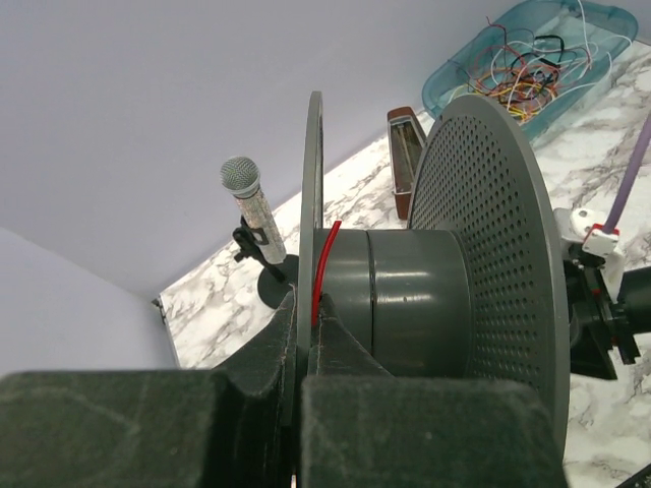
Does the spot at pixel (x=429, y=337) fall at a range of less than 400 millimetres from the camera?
Yes.
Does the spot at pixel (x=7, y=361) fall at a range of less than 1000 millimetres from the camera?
Yes.
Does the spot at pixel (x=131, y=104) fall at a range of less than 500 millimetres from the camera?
No.
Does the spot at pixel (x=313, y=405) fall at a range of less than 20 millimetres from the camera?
No.
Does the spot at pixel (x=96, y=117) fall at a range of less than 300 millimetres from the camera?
No.
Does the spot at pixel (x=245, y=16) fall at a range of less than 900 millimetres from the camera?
Yes.
